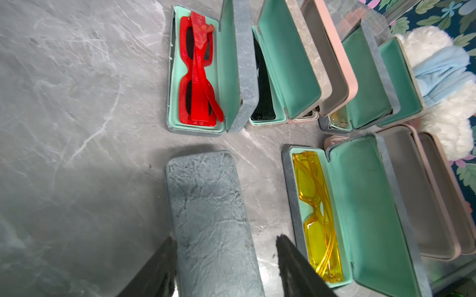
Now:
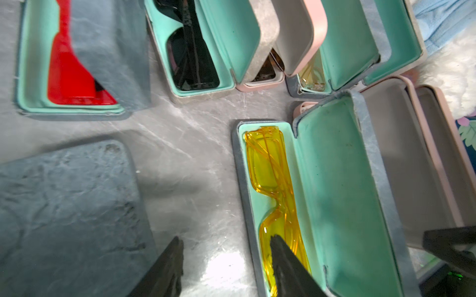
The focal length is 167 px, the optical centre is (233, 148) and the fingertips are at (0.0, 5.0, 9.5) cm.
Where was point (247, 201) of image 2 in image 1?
[296, 205]
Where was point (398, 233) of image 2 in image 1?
[411, 235]
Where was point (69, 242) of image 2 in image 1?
[207, 210]
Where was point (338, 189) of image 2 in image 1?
[362, 202]
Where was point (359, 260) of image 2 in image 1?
[380, 258]
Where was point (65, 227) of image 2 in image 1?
[205, 200]
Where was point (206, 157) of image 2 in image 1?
[265, 169]
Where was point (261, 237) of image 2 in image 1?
[305, 233]
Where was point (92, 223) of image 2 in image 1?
[218, 200]
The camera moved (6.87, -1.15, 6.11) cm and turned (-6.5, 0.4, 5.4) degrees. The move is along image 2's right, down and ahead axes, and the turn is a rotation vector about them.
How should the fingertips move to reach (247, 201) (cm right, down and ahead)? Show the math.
Same point in image 1: (296, 205)
Lens distortion: small
With the camera's turn undone = (296, 205) rotated by (6.5, -0.4, -5.4) degrees = (297, 179)
Disparity in x = 297 - 247 = 50 px
Pixels from centre = 297 - 233 = 64 px
Depth = (focal length · move right - pixels from centre · move ahead) / disparity = (167 · 6.87 - 64 · 6.11) / 50 = (1147.29 - 391.04) / 50 = 756.25 / 50 = 15.1 cm
Right of the camera ≈ 1.4 cm
Down from the camera ≈ 4.6 cm
From the fingertips = (right, down, depth) - fingertips = (1.4, 4.6, 15.1) - (0.0, 5.0, 9.5) = (1.4, -0.4, 5.6) cm
Between the fingers? no
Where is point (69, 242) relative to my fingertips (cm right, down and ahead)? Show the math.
Same point in image 1: (207, 210)
Lens distortion: small
With the camera's turn undone = (207, 210) rotated by (6.5, -0.4, -5.4) degrees = (212, 191)
Disparity in x = 212 - 69 = 143 px
Pixels from centre = 212 - 233 = -21 px
Depth = (focal length · move right - pixels from centre · move ahead) / disparity = (167 · 6.87 - (-21) · 6.11) / 143 = (1147.29 - (-128.31)) / 143 = 1275.6 / 143 = 8.9 cm
Right of the camera ≈ -8.8 cm
Down from the camera ≈ 4.8 cm
From the fingertips = (right, down, depth) - fingertips = (-8.8, 4.8, 8.9) - (0.0, 5.0, 9.5) = (-8.8, -0.2, -0.6) cm
Between the fingers? no
